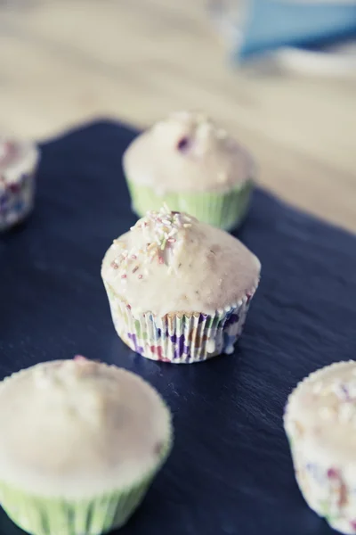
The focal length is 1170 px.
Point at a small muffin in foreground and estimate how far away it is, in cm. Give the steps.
Pixel: (178, 288)
Opposite edges: (112, 245), (240, 327)
Size in the image = sqrt((240 - 112)**2 + (327 - 245)**2) = 152 px
Actual size ~ 6.5 cm
Distance = focal length * actual size / size in the image = 1170 * 6.5 / 152 = 50.0 cm
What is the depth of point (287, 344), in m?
0.524
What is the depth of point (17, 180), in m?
0.585
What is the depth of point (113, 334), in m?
0.529
